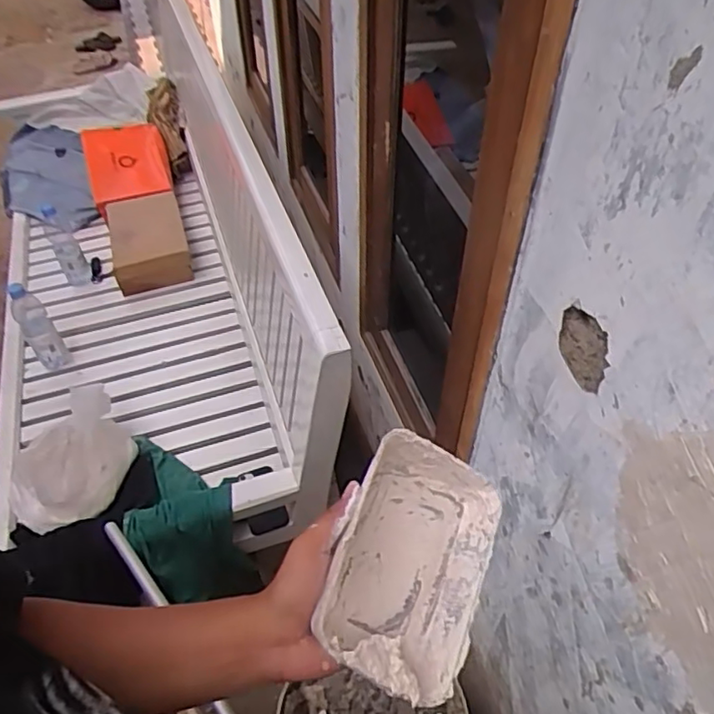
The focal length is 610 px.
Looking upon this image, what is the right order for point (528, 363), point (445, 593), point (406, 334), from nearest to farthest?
point (445, 593)
point (528, 363)
point (406, 334)

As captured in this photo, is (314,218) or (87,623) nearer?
(87,623)

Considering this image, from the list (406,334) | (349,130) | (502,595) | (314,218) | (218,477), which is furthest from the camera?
(406,334)

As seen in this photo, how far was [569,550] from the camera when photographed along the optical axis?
643 mm

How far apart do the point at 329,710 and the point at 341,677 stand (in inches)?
2.03

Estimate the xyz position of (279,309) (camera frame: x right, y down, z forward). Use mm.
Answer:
(-222, -135, 1743)

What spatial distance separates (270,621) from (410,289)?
4.984 feet

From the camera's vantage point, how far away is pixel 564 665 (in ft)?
2.376

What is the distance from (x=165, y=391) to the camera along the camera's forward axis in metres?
1.459

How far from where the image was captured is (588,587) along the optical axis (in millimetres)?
620

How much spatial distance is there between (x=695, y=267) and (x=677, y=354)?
0.065 m

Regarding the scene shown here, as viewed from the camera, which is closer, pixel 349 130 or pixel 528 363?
pixel 528 363

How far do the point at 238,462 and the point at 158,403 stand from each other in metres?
0.274

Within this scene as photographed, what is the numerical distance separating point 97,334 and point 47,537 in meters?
0.653

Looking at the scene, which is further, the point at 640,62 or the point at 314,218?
the point at 314,218

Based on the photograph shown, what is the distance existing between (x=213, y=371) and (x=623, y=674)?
3.767 ft

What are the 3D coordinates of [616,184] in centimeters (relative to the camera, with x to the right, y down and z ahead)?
(18.7, -12.4, 43.6)

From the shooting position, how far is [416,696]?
41.0 centimetres

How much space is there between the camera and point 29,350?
5.205ft

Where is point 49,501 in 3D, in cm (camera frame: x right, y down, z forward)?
(-58.3, 27.5, 115.1)

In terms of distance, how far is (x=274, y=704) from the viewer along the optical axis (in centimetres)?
95.2

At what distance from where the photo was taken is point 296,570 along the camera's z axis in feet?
1.435

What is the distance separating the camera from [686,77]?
1.171 ft
